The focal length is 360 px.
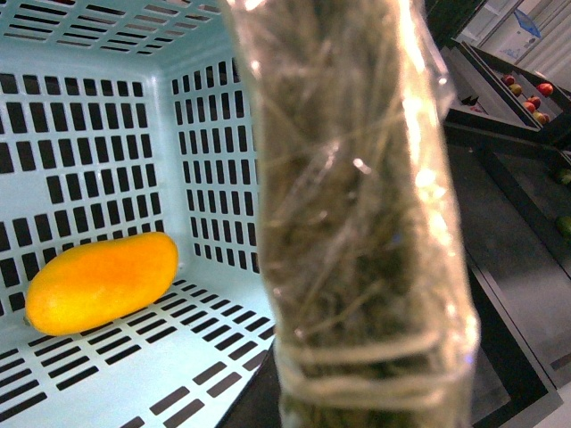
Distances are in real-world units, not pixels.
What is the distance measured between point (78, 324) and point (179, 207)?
0.138m

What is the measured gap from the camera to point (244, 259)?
32.9 centimetres

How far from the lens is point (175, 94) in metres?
0.325

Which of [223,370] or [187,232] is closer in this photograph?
[223,370]

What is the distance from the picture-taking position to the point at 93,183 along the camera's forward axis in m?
0.299

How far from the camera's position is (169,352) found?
0.848ft

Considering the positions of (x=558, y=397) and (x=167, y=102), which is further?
(x=558, y=397)

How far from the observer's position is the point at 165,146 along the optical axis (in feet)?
1.112

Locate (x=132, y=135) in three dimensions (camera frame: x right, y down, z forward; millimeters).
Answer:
(-138, -75, 320)

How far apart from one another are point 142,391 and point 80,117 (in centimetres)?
21.5

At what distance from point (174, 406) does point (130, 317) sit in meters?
0.105

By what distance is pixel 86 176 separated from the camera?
295mm

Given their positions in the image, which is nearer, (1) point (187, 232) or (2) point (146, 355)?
(2) point (146, 355)

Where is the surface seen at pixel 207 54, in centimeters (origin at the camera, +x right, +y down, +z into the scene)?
(-6.3, -13.3, 28.7)

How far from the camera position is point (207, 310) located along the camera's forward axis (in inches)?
11.85

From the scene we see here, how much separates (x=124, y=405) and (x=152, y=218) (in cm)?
17.2

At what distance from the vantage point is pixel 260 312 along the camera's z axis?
11.55 inches
